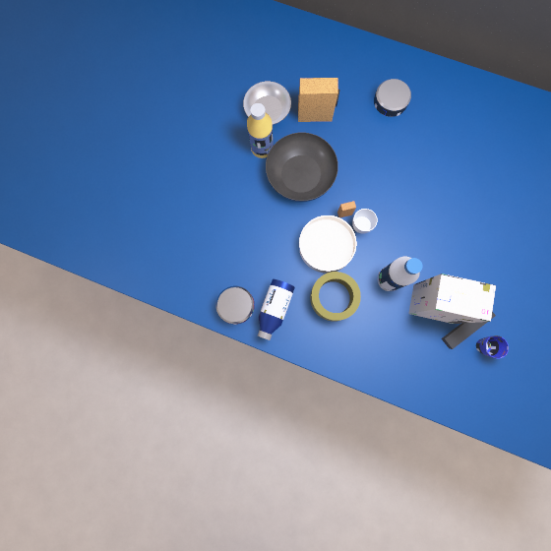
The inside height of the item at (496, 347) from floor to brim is 0.054 metres.
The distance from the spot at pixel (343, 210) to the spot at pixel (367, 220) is 0.083 metres.
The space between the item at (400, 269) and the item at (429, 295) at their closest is 0.028 metres.
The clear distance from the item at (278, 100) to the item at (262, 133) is 0.015 metres.
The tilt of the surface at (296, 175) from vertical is 90 degrees.
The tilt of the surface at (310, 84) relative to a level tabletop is 0 degrees.
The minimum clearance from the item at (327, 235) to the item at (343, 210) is 0.009 metres.
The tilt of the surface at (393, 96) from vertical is 90 degrees.
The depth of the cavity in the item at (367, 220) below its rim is 0.039 metres.
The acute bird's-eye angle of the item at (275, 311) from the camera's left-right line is 70 degrees.
